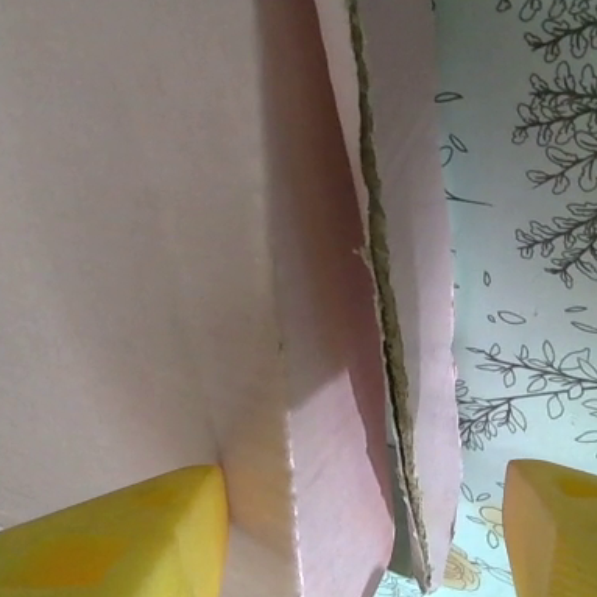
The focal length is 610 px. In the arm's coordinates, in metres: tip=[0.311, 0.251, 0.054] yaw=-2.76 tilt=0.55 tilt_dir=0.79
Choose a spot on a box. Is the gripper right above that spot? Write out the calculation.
Box: pixel (58, 167)
Spot straight below the gripper: (466, 321)
Error right in the image ≈ -0.053 m
Error up in the image ≈ 0.042 m
Image right, in the arm's axes = (cos(yaw), sin(yaw)) = (cos(-2.76), sin(-2.76)) = (-0.928, -0.372)
Image up, in the arm's axes = (-sin(yaw), cos(yaw)) = (0.372, -0.928)
Move = error right × image right + error up × image up = -0.053 × (-0.928, -0.372) + 0.042 × (0.372, -0.928) = (0.065, -0.019) m
Target = tip + move = (0.311, 0.251) + (0.065, -0.019) = (0.376, 0.232) m
Length of the move = √(0.065² + (-0.019)²) = 0.068 m
Lined up (within 0.02 m)? 0.068 ≥ 0.02, so no
